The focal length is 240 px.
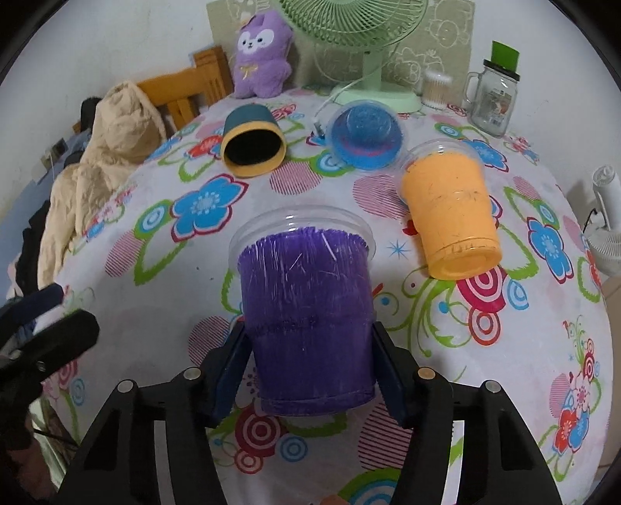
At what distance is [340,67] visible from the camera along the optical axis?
0.394 m

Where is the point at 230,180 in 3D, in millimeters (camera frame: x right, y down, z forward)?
(-84, -91, 236)

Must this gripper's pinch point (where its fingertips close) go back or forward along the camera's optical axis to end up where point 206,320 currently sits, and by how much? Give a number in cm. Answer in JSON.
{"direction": "forward", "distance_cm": 2.2}

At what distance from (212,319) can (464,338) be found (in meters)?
0.169

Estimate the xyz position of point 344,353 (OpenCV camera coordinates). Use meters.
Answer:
(0.014, 0.033, 0.086)

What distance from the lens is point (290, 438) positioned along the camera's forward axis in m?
0.107

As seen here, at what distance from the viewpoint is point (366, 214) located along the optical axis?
0.191 m

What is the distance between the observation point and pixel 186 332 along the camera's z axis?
14.7cm

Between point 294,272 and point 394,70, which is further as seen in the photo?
point 394,70

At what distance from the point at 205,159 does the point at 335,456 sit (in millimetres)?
337

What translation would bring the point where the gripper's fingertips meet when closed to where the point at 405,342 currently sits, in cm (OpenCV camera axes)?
(5.8, 1.0, 0.3)

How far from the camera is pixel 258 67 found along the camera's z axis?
346 mm

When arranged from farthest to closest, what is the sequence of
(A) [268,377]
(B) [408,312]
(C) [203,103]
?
1. (C) [203,103]
2. (B) [408,312]
3. (A) [268,377]

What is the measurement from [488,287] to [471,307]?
0.027m

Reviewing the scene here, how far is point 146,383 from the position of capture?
126mm

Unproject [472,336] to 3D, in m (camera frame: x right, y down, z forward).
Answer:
(0.109, 0.047, 0.126)

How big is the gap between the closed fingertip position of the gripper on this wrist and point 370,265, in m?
0.065

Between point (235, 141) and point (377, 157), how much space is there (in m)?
0.158

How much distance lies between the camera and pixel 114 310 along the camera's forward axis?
16.0 centimetres

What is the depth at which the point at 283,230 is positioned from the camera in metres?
0.093

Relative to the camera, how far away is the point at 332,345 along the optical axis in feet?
0.280

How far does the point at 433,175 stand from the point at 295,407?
0.488 feet

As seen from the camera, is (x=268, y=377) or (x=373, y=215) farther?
(x=373, y=215)

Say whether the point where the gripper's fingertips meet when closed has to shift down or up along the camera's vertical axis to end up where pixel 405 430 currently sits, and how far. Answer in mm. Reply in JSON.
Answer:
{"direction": "down", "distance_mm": 56}

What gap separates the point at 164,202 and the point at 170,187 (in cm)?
3.0

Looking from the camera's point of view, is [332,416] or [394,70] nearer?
[332,416]

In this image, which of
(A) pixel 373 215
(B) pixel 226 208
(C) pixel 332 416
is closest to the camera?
(C) pixel 332 416
